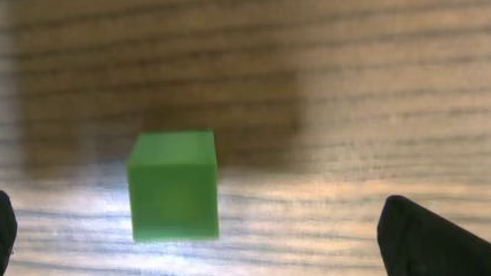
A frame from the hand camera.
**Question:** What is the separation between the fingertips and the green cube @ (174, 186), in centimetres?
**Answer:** 0.9cm.

